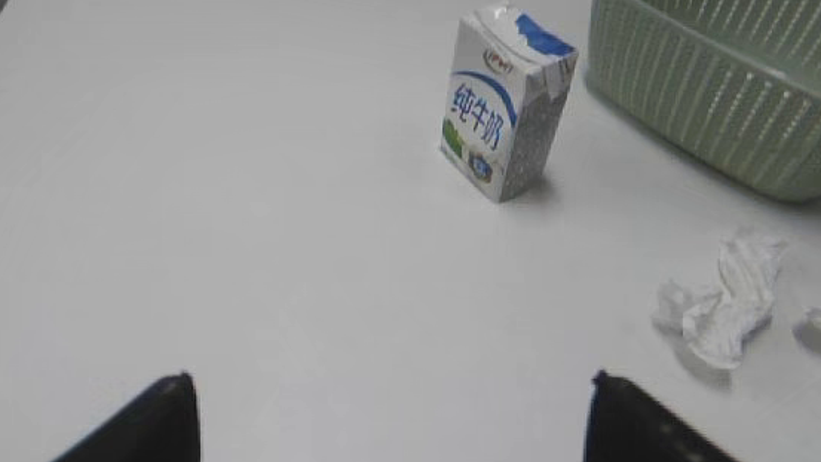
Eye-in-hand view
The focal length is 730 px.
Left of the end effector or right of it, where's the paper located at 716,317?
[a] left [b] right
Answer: [b]
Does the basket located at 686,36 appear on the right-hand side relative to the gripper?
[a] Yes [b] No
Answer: [a]
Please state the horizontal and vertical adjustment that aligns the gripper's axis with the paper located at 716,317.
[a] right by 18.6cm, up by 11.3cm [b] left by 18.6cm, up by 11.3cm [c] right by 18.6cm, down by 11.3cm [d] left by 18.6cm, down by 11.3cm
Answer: [c]
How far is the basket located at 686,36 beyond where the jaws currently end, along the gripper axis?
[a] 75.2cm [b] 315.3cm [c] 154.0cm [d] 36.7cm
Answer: [d]
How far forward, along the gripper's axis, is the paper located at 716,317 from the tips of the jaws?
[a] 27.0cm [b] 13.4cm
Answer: [a]
